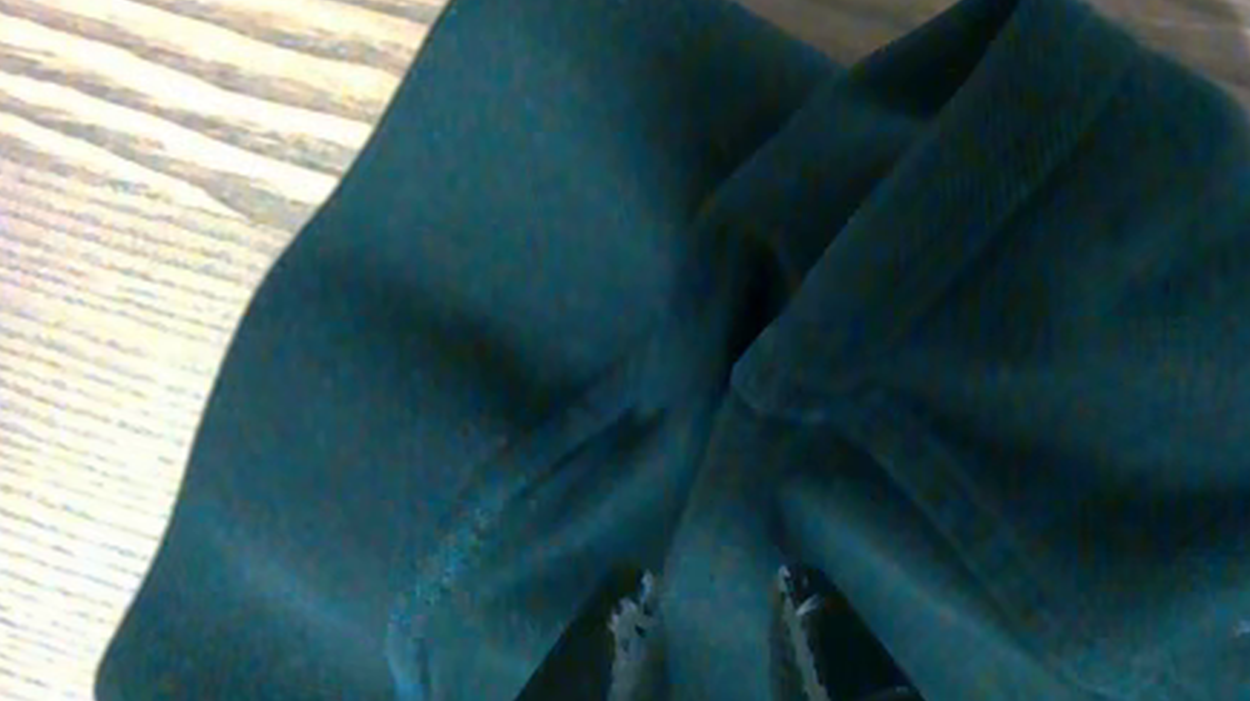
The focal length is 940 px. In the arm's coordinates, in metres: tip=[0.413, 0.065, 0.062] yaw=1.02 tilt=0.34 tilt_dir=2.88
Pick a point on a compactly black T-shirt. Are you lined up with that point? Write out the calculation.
Compactly black T-shirt: at (731, 308)
Spot straight below the gripper: (739, 469)
Offset right in the image ≈ -0.002 m
Offset up in the image ≈ 0.023 m
Image right, in the arm's axes = (cos(yaw), sin(yaw)) = (cos(1.02), sin(1.02)) = (0.523, 0.852)
Image up, in the arm's axes = (-sin(yaw), cos(yaw)) = (-0.852, 0.523)
Move = offset right · image right + offset up · image up = -0.002 · (0.523, 0.852) + 0.023 · (-0.852, 0.523) = (-0.021, 0.010) m
Goal = tip + move = (0.413, 0.065) + (-0.021, 0.010) = (0.392, 0.075) m
Length of the move = √((-0.021)² + 0.010²) = 0.023 m
Lined up (within 0.02 m)? 0.023 ≥ 0.02, so no
